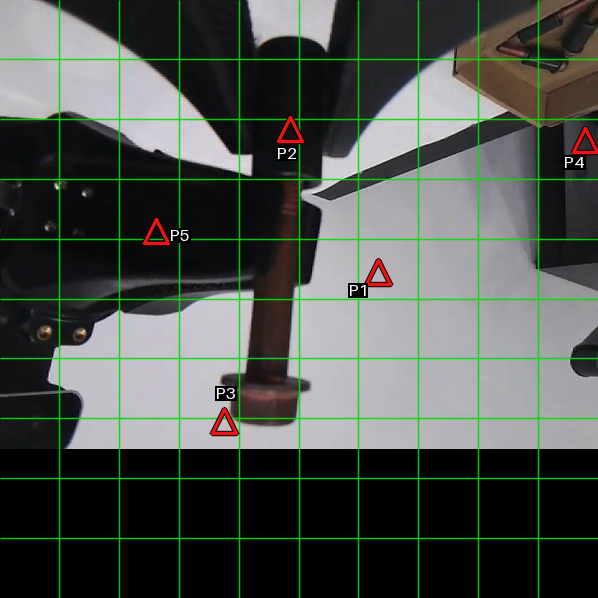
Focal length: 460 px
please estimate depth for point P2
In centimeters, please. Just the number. 10.6
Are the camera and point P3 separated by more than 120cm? No
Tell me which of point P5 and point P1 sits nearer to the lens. point P5
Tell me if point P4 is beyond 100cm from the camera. Yes
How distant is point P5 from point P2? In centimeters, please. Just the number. 4.3
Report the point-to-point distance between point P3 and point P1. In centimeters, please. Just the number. 44.7
